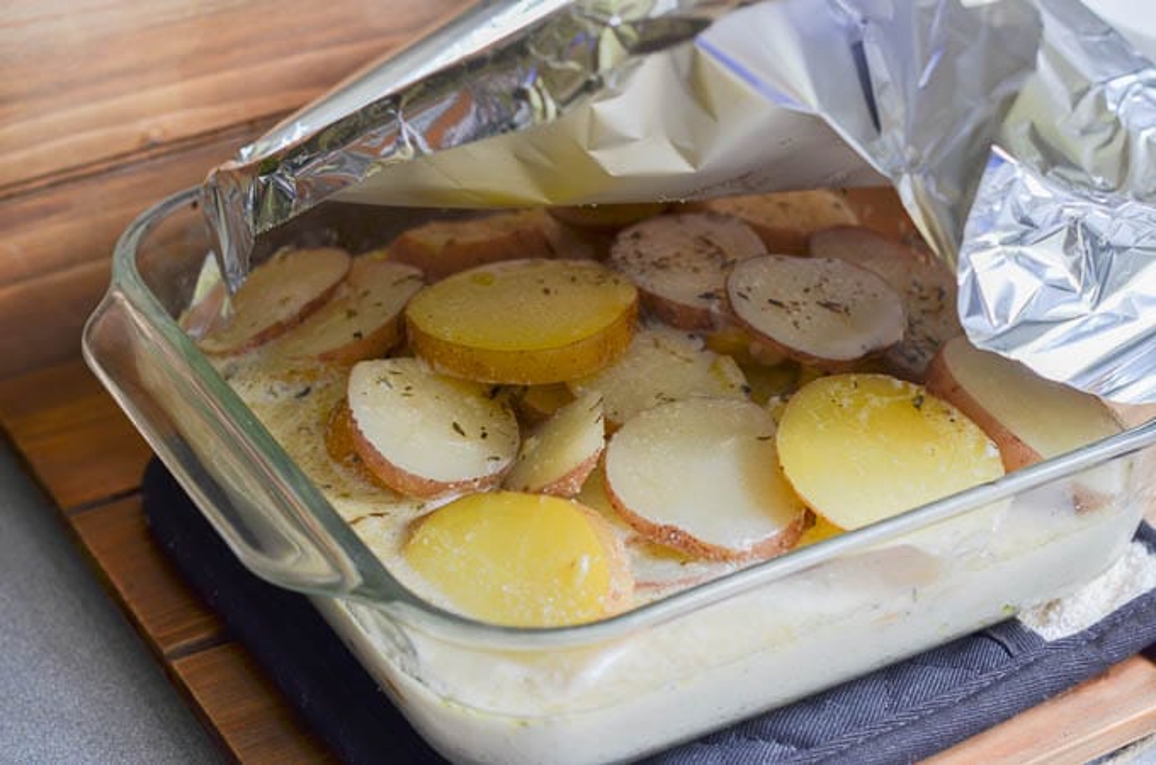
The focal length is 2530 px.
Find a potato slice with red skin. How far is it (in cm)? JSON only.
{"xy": [878, 447], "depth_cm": 57.9}
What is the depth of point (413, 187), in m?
0.587
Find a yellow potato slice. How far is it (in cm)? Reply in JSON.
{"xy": [524, 322], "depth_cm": 61.3}
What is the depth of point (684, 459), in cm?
58.0
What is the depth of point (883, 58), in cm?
55.5
